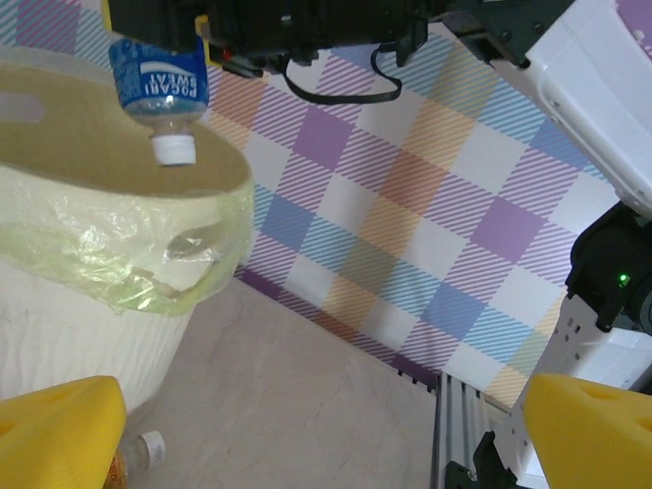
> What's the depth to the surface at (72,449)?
0.076 metres
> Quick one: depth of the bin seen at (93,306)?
0.272 metres
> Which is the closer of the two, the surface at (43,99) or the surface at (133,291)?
the surface at (133,291)
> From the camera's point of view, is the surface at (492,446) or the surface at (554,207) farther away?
the surface at (554,207)
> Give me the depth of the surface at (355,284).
0.773 metres
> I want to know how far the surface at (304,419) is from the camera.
0.536 metres
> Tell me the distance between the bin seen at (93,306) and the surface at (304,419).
0.353 metres
